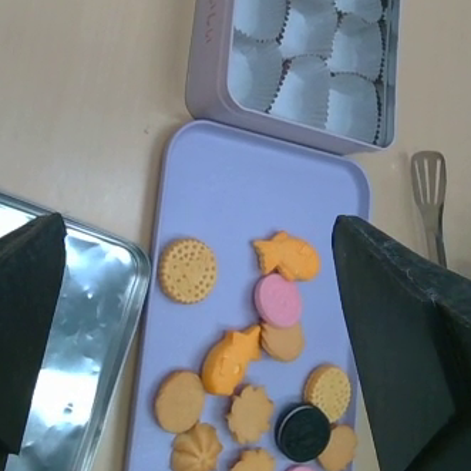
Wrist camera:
What's the sideways correction so the jaws line up with the lilac tray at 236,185? Measure in inches. 0.8 inches to the right.
The black round at 303,427: left or right of the hand? Right.
What's the along-axis gap between the gripper tips and the pink round at 278,299? Measure in inches. About 4.7 inches.
